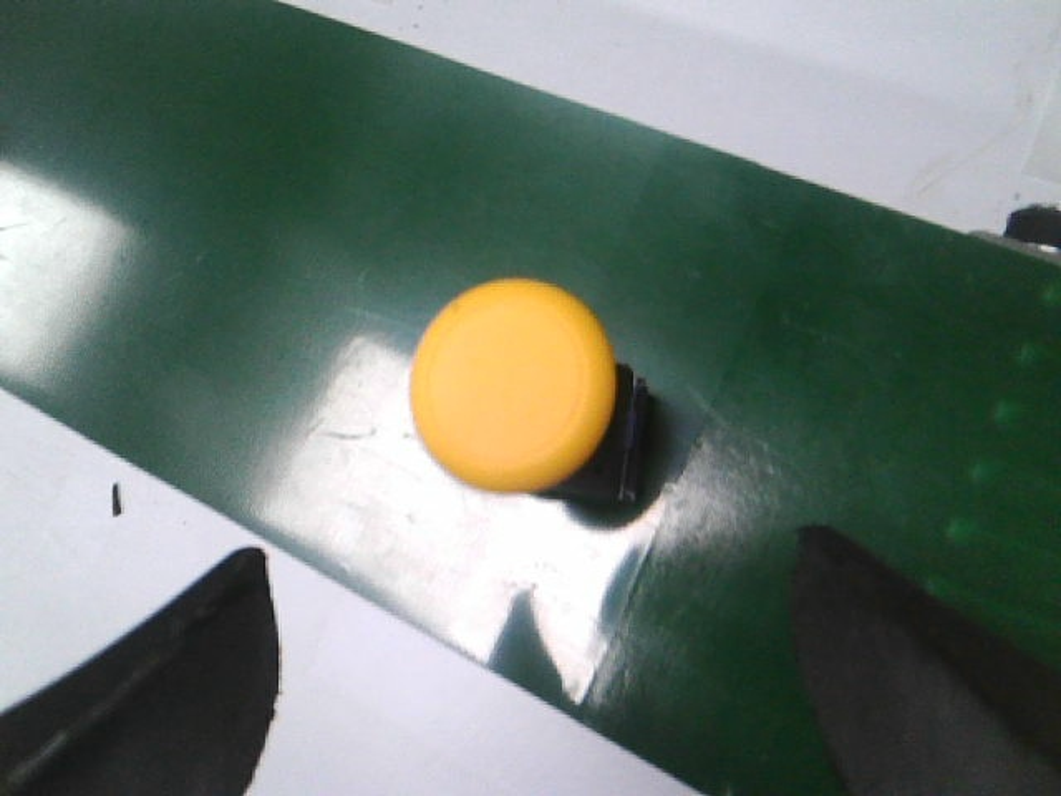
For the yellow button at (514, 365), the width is 3.6cm.
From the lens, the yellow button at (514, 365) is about 14.0cm away.
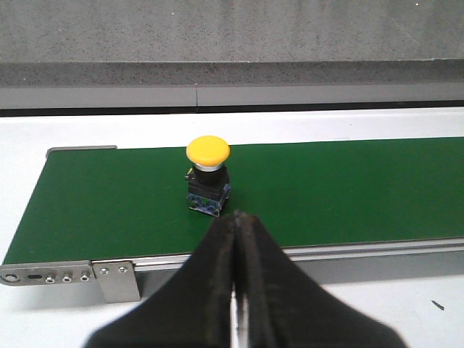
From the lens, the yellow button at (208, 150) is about 31.7cm away.
